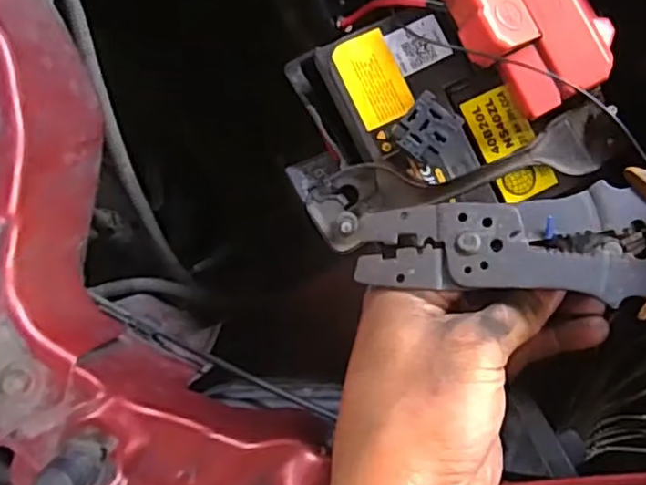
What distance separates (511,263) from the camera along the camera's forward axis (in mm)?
277

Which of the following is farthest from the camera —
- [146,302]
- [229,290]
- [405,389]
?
[229,290]

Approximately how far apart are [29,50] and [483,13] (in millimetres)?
235

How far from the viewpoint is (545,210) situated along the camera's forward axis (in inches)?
11.12

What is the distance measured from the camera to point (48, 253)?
38.4cm

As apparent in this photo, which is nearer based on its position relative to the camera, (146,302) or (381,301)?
(381,301)

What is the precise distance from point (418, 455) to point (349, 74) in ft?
0.679

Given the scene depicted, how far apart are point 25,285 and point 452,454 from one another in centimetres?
22.7

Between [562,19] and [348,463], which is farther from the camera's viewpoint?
[562,19]

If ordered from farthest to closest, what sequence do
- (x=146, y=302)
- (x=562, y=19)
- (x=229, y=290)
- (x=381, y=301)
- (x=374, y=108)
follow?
(x=229, y=290) → (x=146, y=302) → (x=374, y=108) → (x=562, y=19) → (x=381, y=301)

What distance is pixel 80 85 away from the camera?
41.1cm

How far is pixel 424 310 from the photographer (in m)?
0.282

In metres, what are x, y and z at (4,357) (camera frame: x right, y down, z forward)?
(-0.139, 0.048, 0.361)

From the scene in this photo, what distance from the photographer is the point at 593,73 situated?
32.5 centimetres

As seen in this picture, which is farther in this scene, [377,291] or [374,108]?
[374,108]

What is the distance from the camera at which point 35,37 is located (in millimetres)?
390

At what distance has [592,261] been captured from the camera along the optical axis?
0.879ft

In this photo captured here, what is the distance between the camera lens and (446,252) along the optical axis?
286 millimetres

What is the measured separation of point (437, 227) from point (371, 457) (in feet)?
0.311

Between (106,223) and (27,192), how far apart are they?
166mm

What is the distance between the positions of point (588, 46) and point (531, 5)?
3.8cm

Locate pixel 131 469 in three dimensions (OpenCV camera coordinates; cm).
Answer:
(-7.9, 9.7, 34.8)

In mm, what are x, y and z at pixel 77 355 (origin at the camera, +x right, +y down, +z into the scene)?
(-110, 49, 369)
